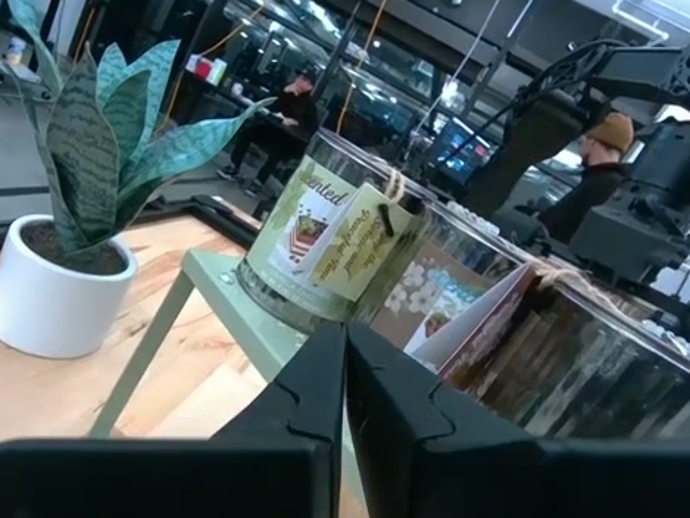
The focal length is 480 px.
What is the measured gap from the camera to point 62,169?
0.293m

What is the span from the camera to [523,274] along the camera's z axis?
167 millimetres

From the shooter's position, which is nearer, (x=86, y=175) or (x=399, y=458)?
(x=399, y=458)

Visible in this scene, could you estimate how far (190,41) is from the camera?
11.539ft

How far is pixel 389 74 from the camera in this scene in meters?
3.609

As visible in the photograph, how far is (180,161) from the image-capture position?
0.326 meters

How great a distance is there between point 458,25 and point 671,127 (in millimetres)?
3665

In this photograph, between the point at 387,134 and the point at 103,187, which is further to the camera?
the point at 387,134

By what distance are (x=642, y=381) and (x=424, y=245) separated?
0.286ft

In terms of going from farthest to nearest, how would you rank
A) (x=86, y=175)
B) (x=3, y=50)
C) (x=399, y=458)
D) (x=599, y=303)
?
(x=3, y=50) > (x=86, y=175) > (x=599, y=303) > (x=399, y=458)

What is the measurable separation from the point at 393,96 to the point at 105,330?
346.3cm

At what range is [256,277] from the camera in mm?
237

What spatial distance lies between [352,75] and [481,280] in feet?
11.811

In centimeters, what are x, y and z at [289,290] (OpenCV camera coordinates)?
(-2.7, 1.5, 22.9)

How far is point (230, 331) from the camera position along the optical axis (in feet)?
0.729

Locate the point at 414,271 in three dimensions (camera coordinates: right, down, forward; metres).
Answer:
(0.028, 0.005, 0.199)

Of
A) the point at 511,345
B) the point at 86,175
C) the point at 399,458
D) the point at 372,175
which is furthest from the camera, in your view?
the point at 86,175

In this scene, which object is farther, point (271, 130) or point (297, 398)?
point (271, 130)

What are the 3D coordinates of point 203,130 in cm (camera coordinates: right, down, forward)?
(-10.2, -9.2, 33.4)

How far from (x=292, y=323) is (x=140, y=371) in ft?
0.369

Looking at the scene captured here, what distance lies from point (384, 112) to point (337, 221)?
3.508m

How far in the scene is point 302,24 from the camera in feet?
11.469

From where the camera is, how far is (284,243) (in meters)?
0.228
